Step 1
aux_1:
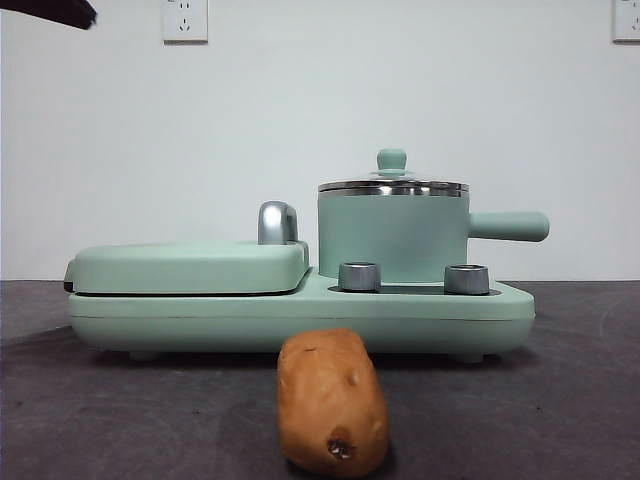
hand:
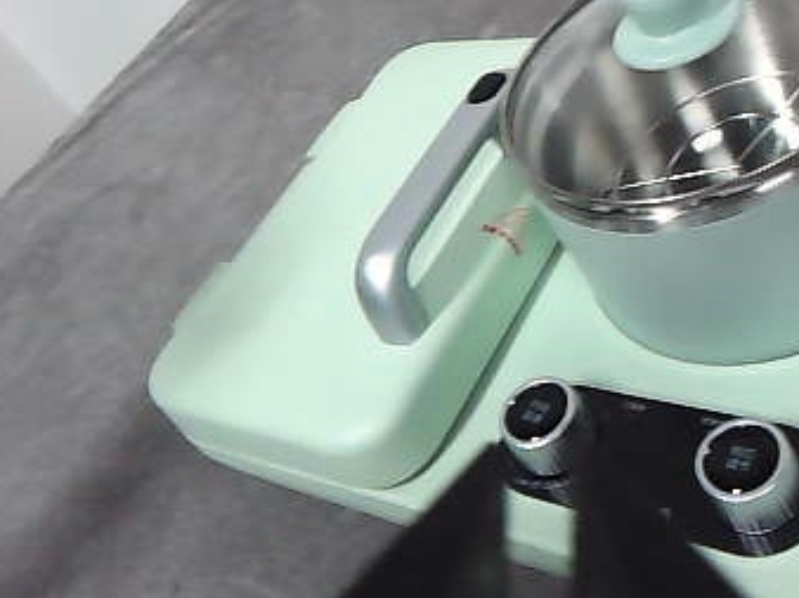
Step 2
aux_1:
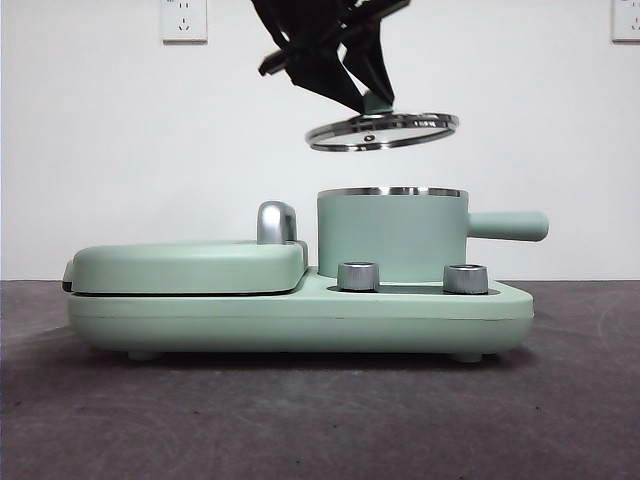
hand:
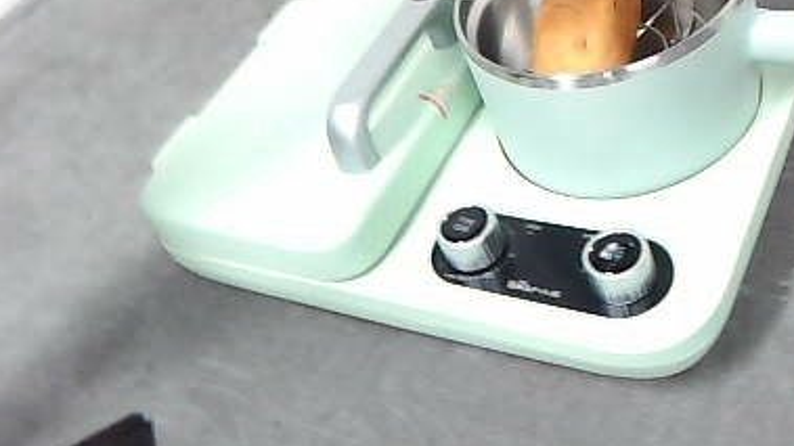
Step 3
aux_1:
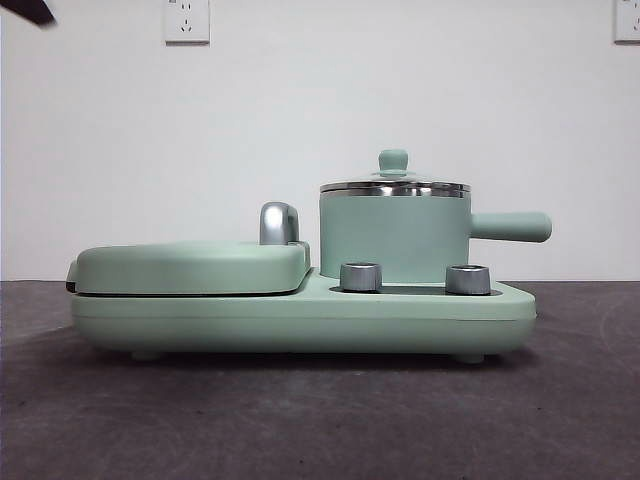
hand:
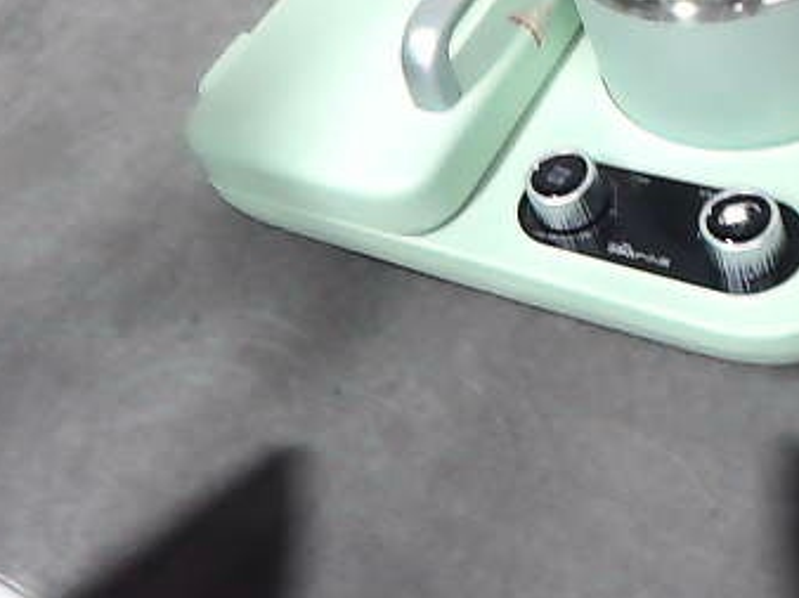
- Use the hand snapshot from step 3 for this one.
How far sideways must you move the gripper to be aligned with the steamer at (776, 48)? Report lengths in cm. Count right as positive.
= 9.8
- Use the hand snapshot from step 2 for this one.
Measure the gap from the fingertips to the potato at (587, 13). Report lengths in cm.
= 39.3
